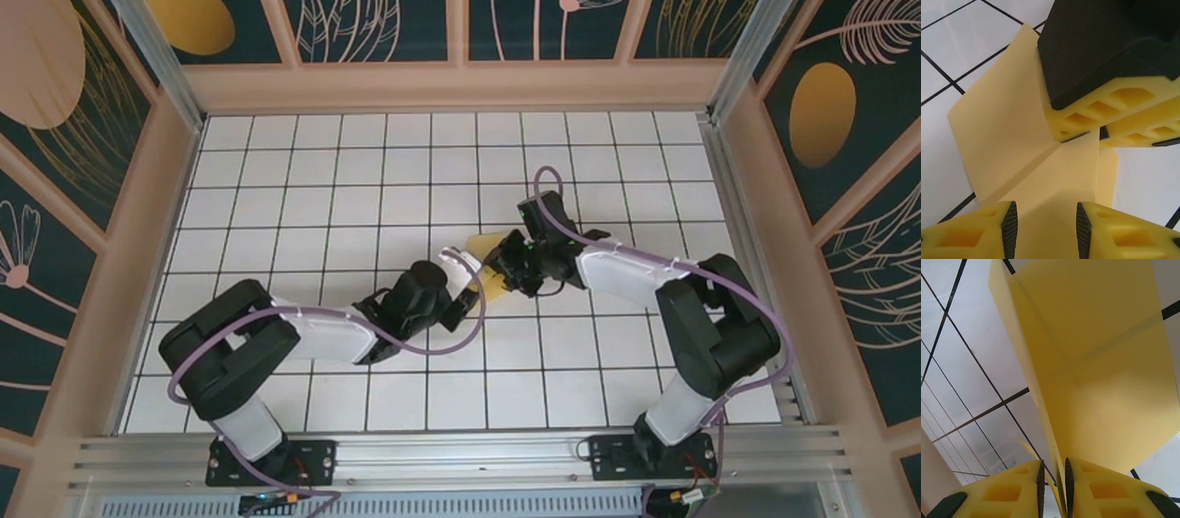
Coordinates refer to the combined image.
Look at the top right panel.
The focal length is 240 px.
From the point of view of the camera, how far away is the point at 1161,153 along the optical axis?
167mm

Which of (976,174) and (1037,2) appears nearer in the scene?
(976,174)

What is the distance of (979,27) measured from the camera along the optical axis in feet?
0.837

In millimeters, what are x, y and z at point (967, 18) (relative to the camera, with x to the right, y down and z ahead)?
(-96, -127, 266)

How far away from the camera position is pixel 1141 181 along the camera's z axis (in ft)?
0.516

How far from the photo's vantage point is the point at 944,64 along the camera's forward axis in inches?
8.97

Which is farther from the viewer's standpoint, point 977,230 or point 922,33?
point 922,33

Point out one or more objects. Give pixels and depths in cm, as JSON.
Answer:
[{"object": "paper", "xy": [1008, 119], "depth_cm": 18.6}]

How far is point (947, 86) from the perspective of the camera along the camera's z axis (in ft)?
0.696

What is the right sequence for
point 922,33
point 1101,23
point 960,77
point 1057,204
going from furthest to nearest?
1. point 922,33
2. point 960,77
3. point 1057,204
4. point 1101,23

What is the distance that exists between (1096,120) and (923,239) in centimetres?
6.6

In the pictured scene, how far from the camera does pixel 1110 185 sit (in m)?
0.157

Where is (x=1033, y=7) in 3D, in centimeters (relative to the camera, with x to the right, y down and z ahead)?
(-1.9, -14.1, 26.9)

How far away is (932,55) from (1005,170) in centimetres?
15.6

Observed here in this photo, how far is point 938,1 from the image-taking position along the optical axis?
29.0cm

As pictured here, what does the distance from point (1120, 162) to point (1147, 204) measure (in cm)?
3.1

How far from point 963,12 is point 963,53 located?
2.87 inches

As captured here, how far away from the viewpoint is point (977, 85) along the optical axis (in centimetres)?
20.4
